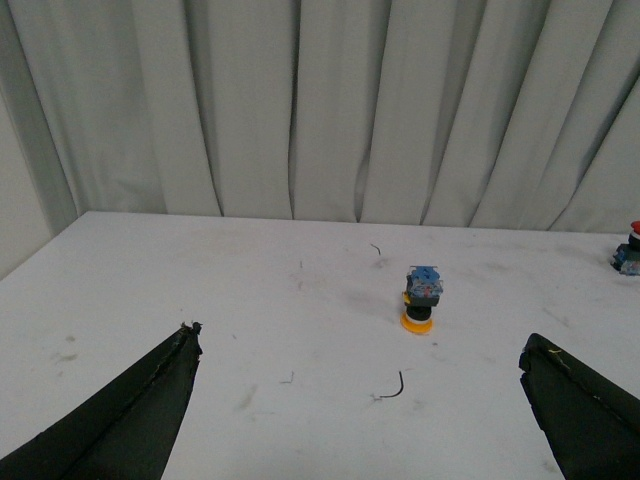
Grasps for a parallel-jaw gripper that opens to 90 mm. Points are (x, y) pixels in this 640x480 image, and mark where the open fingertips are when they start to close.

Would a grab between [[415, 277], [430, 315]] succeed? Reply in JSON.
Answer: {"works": true}

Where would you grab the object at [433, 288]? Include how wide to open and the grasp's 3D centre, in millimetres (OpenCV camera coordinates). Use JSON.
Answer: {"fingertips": [[389, 295], [451, 293]], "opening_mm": 74, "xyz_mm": [117, 57, 462]}

